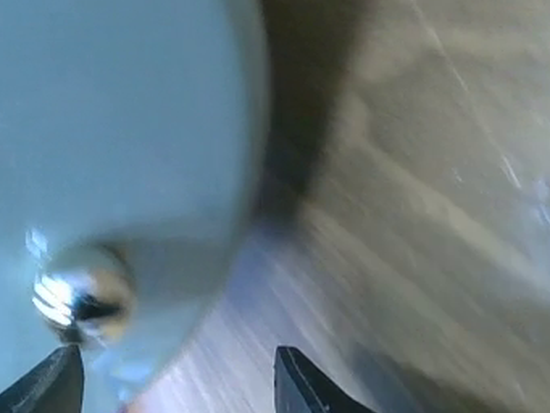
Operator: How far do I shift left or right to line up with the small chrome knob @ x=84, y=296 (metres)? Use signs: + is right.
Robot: -0.018
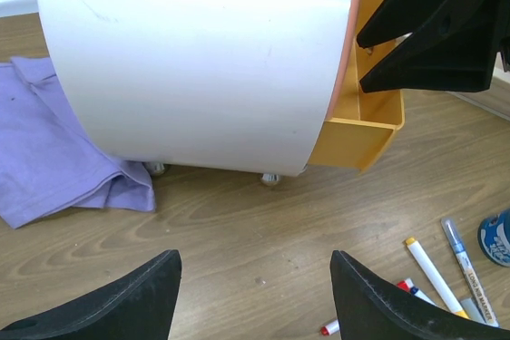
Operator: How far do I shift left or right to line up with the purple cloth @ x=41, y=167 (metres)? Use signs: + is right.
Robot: -0.215
